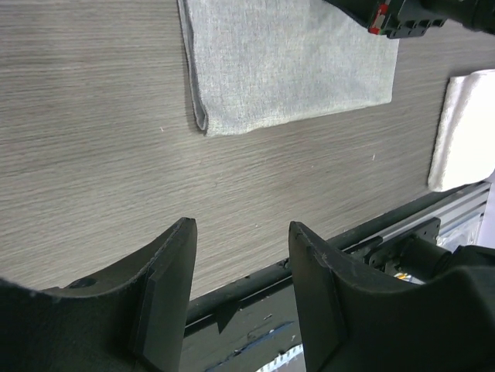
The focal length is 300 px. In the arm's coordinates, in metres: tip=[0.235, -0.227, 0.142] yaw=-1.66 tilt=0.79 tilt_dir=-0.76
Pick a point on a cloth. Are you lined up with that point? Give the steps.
Cloth: at (275, 62)
Going straight down, the gripper lands at: (160, 171)
Gap right in the image ≈ 0.110 m
Gap up in the image ≈ 0.091 m
Image right, in the arm's axes = (cos(yaw), sin(yaw)) = (cos(-1.66), sin(-1.66)) = (-0.089, -0.996)
Image up, in the arm's axes = (-sin(yaw), cos(yaw)) = (0.996, -0.089)
Move = gap right × image right + gap up × image up = 0.110 × (-0.089, -0.996) + 0.091 × (0.996, -0.089) = (0.081, -0.118) m
New position = tip + move = (0.235, -0.227) + (0.081, -0.118) = (0.316, -0.345) m
Distance to move = √(0.081² + (-0.118)²) = 0.143 m
Lined up (within 0.02 m)? 0.143 ≥ 0.02, so no
